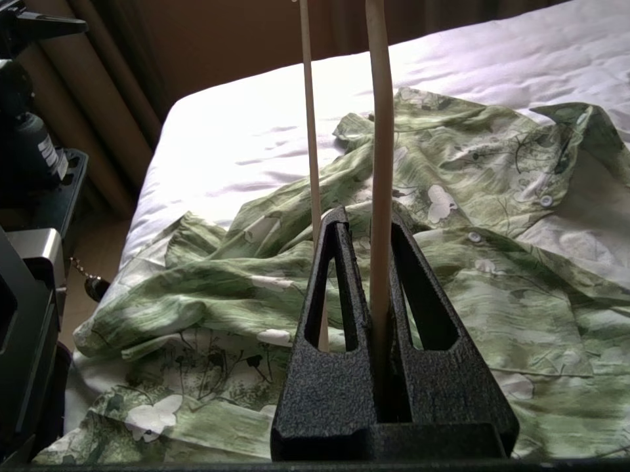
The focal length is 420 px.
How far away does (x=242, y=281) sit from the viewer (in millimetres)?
407

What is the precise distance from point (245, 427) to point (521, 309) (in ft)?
0.853

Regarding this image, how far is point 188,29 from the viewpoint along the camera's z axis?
1.426 meters

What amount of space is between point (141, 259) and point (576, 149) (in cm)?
50.8

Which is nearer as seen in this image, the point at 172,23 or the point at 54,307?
the point at 54,307

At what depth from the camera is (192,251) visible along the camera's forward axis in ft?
1.585

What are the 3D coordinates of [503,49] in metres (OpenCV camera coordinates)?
(0.332, -0.329, 0.725)

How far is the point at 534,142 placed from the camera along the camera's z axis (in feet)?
1.619

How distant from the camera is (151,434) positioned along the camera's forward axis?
347mm

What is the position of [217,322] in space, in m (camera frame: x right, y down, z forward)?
(-0.087, 0.078, 0.378)

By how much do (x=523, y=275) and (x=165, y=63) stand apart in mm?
1433

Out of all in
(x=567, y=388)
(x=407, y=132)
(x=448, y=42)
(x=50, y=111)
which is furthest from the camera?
(x=50, y=111)

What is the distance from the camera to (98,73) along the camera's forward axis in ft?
4.310

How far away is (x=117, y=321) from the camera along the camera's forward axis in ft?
1.352

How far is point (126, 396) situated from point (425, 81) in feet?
2.036

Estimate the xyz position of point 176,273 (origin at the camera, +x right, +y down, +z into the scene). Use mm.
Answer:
(-139, 38, 430)

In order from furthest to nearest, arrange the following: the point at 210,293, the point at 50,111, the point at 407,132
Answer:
the point at 50,111 > the point at 407,132 > the point at 210,293

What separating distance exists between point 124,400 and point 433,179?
1.293ft

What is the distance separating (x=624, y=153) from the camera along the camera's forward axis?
464 mm

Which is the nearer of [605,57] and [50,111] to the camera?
[605,57]

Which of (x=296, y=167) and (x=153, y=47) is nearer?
(x=296, y=167)

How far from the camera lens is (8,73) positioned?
55.7 centimetres

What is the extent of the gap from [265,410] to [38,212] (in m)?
0.467
